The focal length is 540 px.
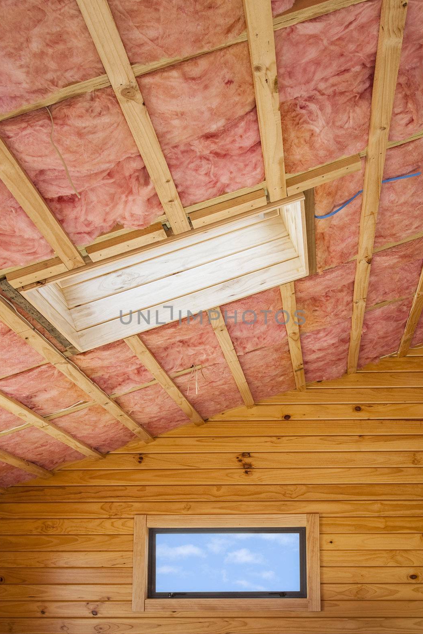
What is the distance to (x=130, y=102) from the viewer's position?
1.63 metres

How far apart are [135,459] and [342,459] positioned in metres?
1.73

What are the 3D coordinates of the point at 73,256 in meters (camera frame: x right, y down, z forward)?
(-0.54, -0.24, 2.12)

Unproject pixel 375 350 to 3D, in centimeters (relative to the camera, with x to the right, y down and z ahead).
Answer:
(136, 28, 449)

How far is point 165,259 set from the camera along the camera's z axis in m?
2.79

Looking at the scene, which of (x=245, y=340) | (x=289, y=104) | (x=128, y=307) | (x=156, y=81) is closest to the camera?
(x=156, y=81)

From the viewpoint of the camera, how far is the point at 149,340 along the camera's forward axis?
313 cm

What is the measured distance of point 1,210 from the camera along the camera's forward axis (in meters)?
1.83

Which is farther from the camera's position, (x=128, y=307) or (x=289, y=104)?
(x=128, y=307)

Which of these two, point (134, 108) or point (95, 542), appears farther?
point (95, 542)

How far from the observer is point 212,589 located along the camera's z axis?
14.2 feet

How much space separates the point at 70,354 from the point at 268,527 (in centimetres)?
242

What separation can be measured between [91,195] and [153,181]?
229mm

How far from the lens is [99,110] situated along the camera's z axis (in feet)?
5.40

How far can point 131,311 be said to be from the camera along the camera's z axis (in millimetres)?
2847

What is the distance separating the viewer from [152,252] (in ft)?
8.79

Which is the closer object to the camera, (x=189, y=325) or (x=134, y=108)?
(x=134, y=108)

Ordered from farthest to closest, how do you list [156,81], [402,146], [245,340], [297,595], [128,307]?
[297,595]
[245,340]
[128,307]
[402,146]
[156,81]

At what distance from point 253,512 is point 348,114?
3320 mm

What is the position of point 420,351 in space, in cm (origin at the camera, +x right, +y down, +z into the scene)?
(183, 30, 476)

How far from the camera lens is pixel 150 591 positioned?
4.36m

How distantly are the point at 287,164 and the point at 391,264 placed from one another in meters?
1.34

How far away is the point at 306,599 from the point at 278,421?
137cm
